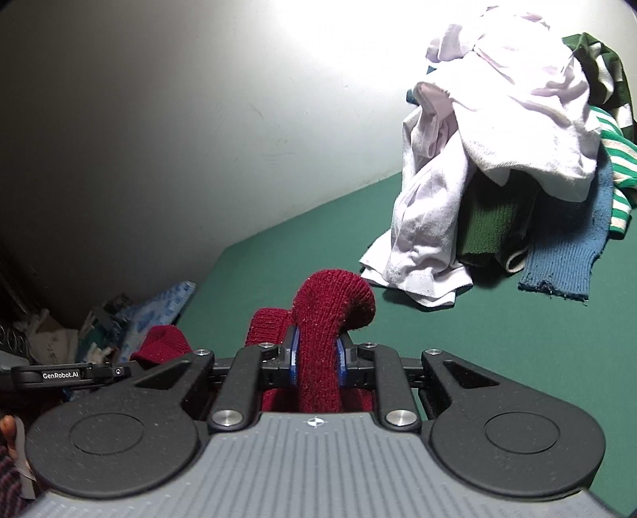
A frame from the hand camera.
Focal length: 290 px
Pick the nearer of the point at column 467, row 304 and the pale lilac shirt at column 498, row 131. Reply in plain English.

Of the pale lilac shirt at column 498, row 131 and the point at column 467, row 304, the one nearer the lens is the pale lilac shirt at column 498, row 131.

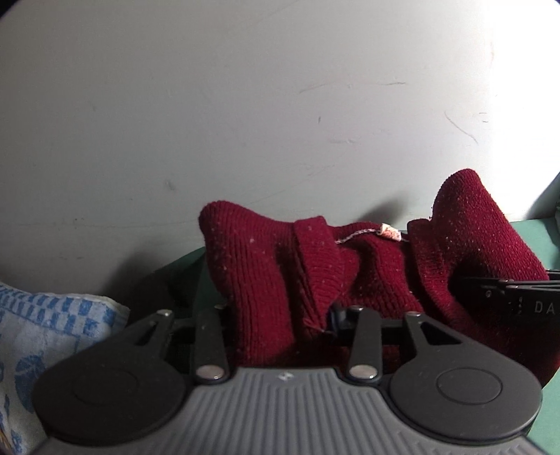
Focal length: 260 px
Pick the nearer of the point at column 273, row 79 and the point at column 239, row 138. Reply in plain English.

Of the point at column 239, row 138 and the point at column 273, row 79, the one nearer the lens is the point at column 273, row 79.

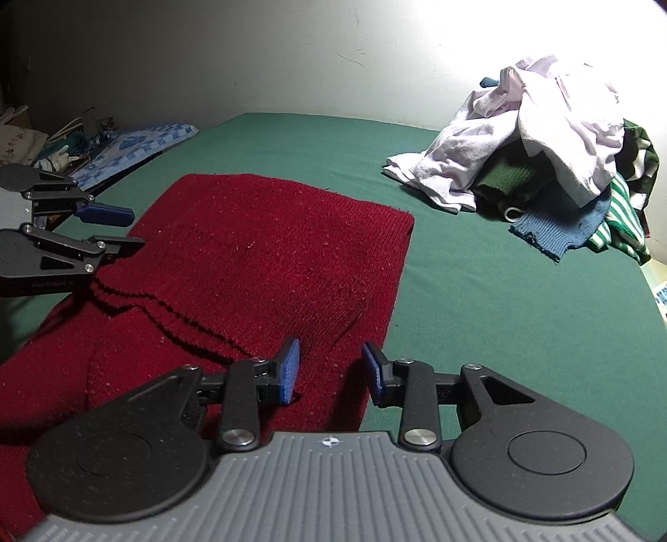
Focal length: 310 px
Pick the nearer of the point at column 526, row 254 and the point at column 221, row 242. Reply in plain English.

Of the point at column 221, row 242 and the point at column 526, row 254, the one nearer the lens is the point at column 221, row 242.

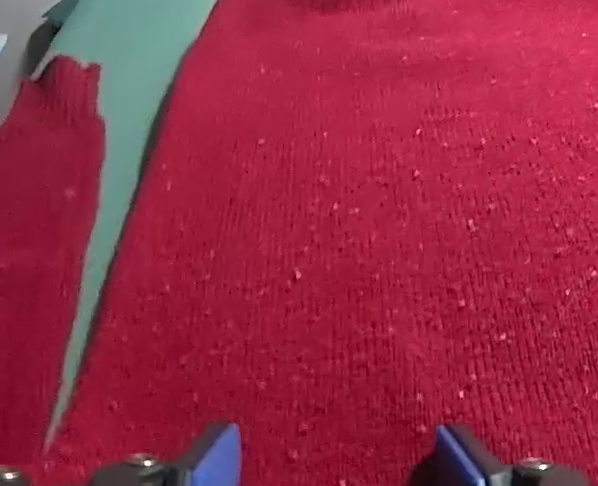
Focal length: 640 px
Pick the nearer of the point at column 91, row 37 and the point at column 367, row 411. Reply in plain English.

Of the point at column 367, row 411 and the point at column 91, row 37, the one nearer the lens is the point at column 367, row 411.

